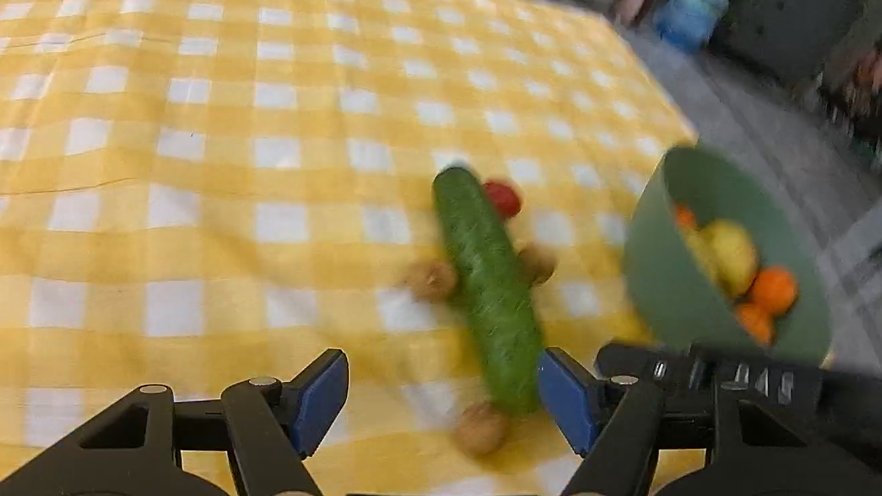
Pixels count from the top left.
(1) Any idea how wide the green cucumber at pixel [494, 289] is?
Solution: 3.5 centimeters
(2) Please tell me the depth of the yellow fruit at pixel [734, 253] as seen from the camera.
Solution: 33.6 centimeters
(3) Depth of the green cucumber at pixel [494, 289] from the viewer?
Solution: 25.2 centimeters
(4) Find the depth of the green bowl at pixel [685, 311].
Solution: 27.2 centimeters
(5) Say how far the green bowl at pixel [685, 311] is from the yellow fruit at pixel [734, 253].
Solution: 10.5 centimeters
